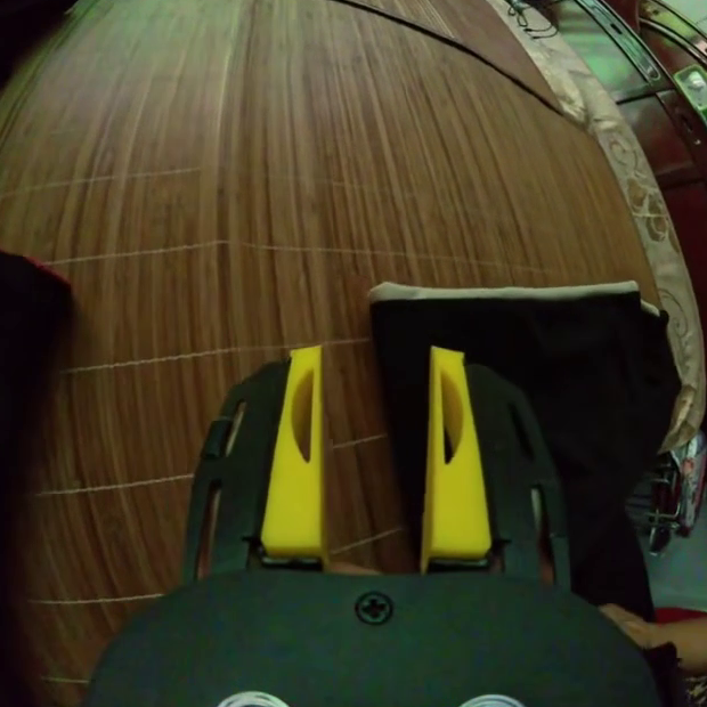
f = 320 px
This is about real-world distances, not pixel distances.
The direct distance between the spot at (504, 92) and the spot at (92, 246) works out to sixty-five centimetres.
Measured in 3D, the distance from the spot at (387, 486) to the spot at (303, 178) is twenty-four centimetres.
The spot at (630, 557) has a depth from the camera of thirty-two centimetres.
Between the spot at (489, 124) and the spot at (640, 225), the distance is sixty-three centimetres.
